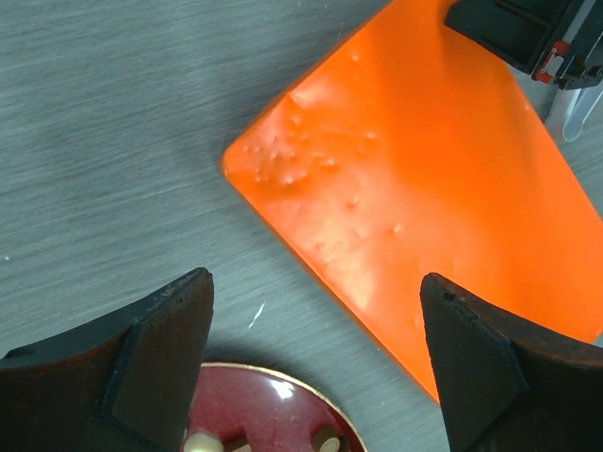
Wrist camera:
Question: Which is closer: the surface at (318, 352), the surface at (466, 181)?
Answer: The surface at (466, 181).

Question: Say the depth of the surface at (65, 120).
Answer: About 0.280 meters from the camera.

Question: Compare the depth of the surface at (191, 286) and the surface at (1, 196); which is closer to the camera?
Answer: I'd say the surface at (191, 286).

Question: the camera and the surface at (97, 130) less than 0.1 meters apart?
Answer: No

Question: Find the distance between the surface at (581, 283) and the camera.
Answer: Close to 0.319 meters.

